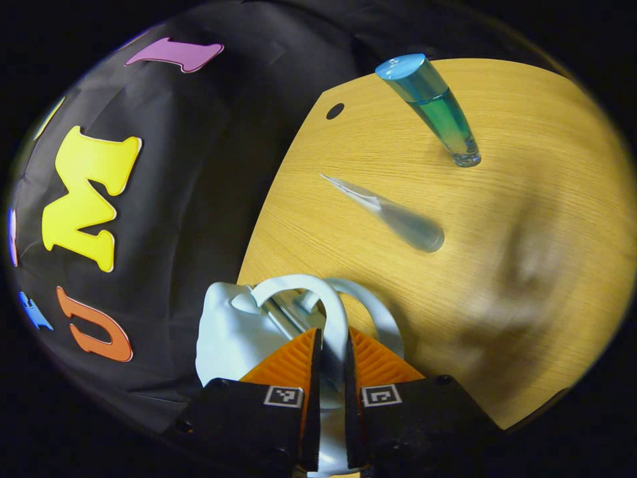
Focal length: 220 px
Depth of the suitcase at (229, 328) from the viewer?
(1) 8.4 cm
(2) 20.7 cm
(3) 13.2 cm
3
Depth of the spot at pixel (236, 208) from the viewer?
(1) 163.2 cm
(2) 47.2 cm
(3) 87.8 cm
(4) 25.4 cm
2
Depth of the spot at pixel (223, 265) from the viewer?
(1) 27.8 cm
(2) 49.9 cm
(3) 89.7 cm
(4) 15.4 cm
2
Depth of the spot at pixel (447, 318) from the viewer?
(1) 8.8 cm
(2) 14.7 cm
2
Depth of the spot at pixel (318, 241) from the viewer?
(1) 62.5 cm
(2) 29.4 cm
2
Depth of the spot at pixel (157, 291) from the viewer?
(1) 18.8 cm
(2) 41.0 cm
2
